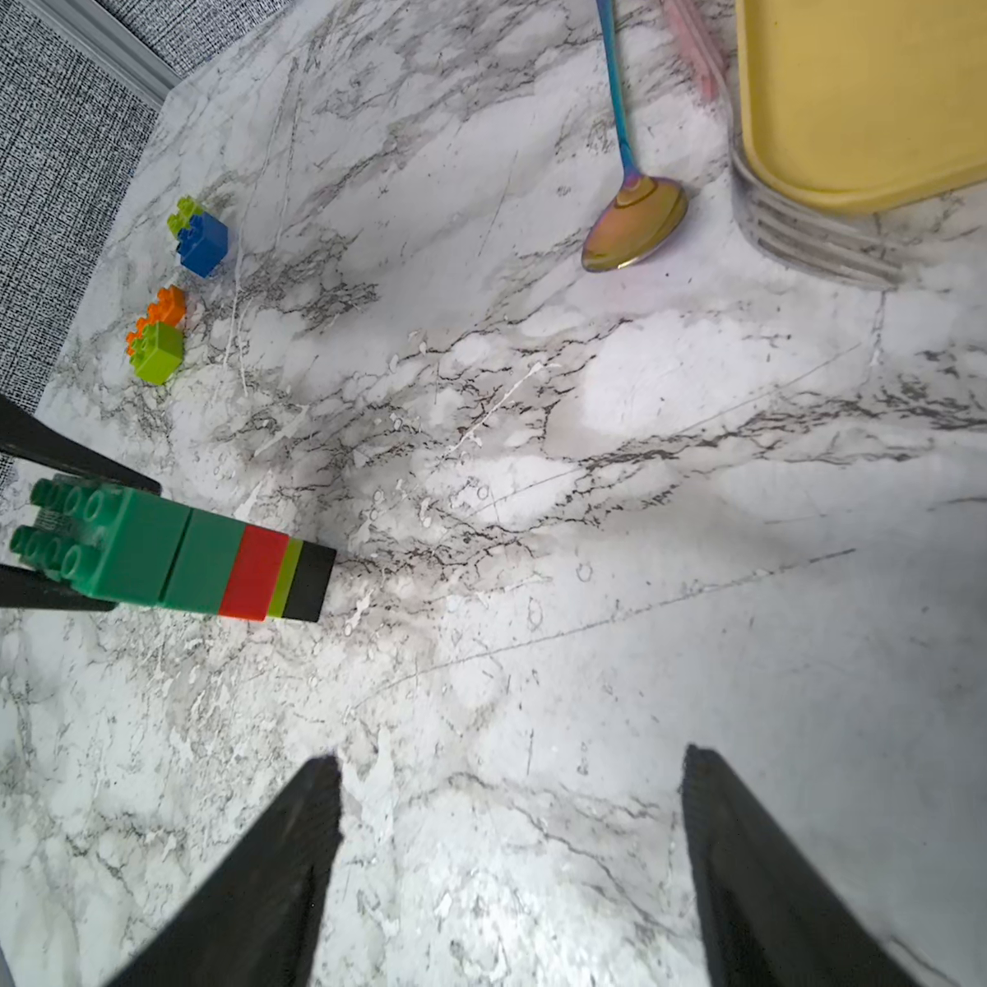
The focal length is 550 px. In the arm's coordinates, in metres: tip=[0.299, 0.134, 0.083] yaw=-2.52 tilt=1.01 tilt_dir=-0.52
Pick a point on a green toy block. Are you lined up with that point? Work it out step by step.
Green toy block: pixel (215, 559)
Going straight down, the gripper lands at: (658, 775)
Offset right in the picture ≈ -0.136 m
Offset up in the picture ≈ 0.063 m
Picture right, in the arm's axes = (cos(yaw), sin(yaw)) = (cos(-2.52), sin(-2.52)) = (-0.813, -0.582)
Picture up, in the arm's axes = (-sin(yaw), cos(yaw)) = (0.582, -0.813)
Move = offset right · picture right + offset up · picture up = -0.136 · (-0.813, -0.582) + 0.063 · (0.582, -0.813) = (0.147, 0.028) m
Target = tip + move = (0.299, 0.134) + (0.147, 0.028) = (0.446, 0.162) m
Length of the move = √(0.147² + 0.028²) = 0.150 m
Lined up (within 0.02 m)? 0.150 ≥ 0.02, so no
